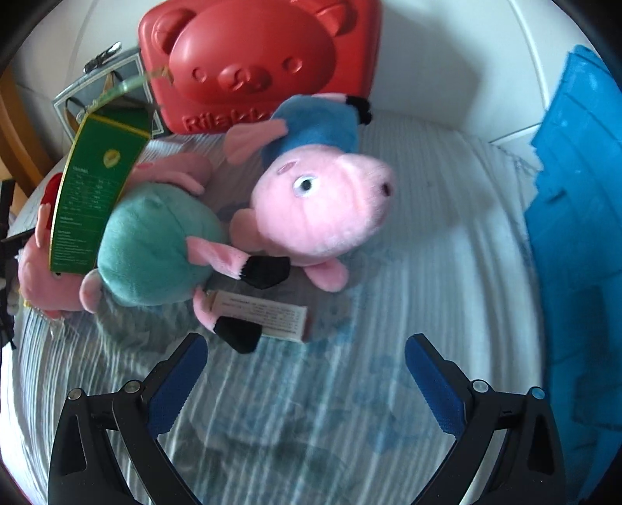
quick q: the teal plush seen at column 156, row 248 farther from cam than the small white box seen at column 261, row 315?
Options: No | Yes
No
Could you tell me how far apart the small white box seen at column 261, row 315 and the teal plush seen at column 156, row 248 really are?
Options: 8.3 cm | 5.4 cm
8.3 cm
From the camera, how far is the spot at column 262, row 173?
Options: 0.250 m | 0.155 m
0.250 m
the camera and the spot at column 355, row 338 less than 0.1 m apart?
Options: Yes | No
No
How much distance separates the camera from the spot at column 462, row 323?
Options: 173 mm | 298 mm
173 mm
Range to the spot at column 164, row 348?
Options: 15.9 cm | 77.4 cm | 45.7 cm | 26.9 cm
15.9 cm
